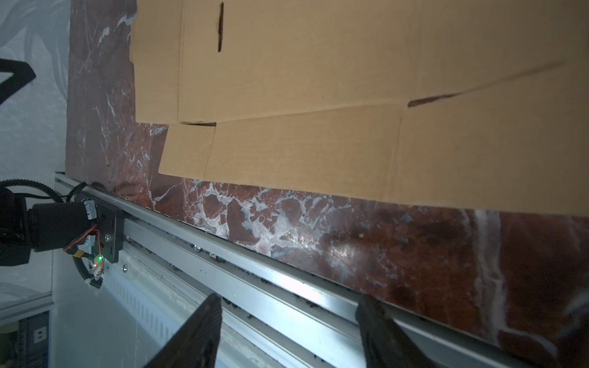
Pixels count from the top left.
Still short of the cardboard box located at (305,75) after the jaws advance 6 centimeters straight ahead?
Answer:
yes
How far up or down in the gripper frame must the TCP shift to be aligned with the cardboard box in cm?
Answer:
up by 9 centimeters
Exercise: find the lateral displacement from the fingertips to the cardboard box. Measure in cm.
Answer:
right by 1 centimeter
